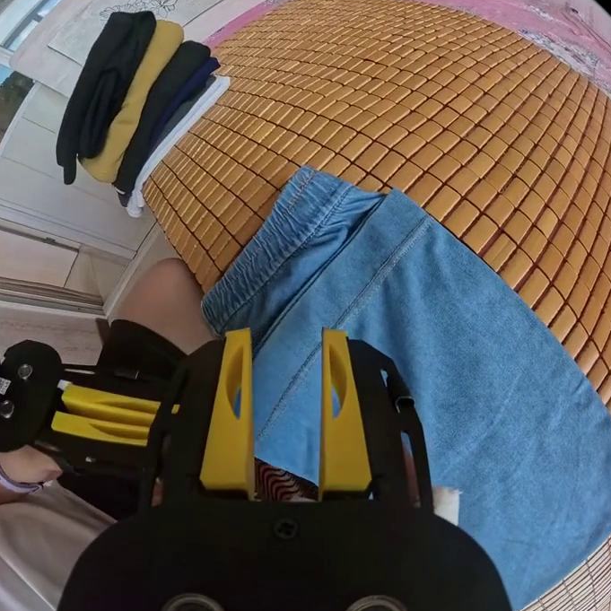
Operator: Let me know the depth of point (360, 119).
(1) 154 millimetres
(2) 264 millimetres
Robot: (2)
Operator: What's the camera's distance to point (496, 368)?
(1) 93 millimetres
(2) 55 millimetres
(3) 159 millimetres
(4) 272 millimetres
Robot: (3)
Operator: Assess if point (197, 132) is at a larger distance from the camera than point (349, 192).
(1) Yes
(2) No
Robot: (1)
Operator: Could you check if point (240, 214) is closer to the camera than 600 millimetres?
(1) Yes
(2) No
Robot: (1)
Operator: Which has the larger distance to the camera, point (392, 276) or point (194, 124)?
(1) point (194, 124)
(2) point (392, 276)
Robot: (1)
